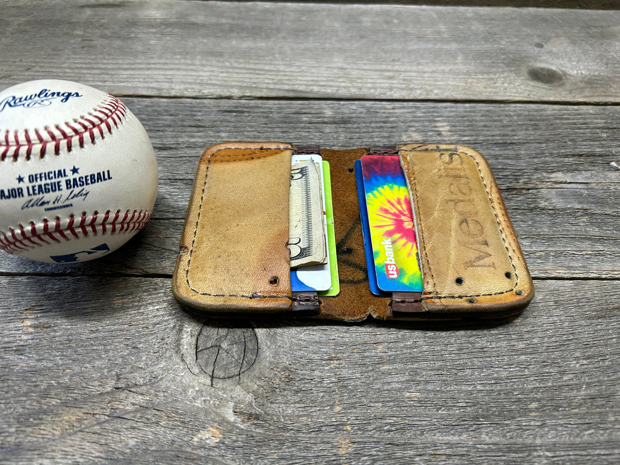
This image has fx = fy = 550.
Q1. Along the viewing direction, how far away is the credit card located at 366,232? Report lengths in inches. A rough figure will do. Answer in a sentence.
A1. The depth of the credit card located at 366,232 is 9 in.

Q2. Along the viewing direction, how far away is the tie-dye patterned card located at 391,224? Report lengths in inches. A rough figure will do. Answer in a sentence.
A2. The depth of the tie-dye patterned card located at 391,224 is 9 in.

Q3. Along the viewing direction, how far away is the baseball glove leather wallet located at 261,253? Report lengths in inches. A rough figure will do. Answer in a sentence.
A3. The depth of the baseball glove leather wallet located at 261,253 is 8 in.

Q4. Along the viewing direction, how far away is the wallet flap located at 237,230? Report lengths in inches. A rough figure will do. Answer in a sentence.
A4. The depth of the wallet flap located at 237,230 is 9 in.

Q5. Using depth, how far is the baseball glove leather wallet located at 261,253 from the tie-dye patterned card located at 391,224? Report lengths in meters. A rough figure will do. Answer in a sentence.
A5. The vector from the baseball glove leather wallet located at 261,253 to the tie-dye patterned card located at 391,224 has a length of 0.06 m.

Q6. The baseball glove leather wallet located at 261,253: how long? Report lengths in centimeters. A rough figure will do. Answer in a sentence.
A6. The estimated length of the baseball glove leather wallet located at 261,253 is 13 cm.

